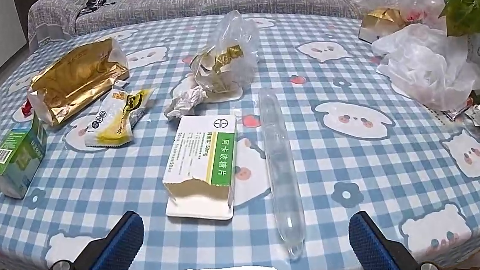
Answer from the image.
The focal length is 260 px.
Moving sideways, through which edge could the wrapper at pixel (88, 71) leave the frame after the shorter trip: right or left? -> left
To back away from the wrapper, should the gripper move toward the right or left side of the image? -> right
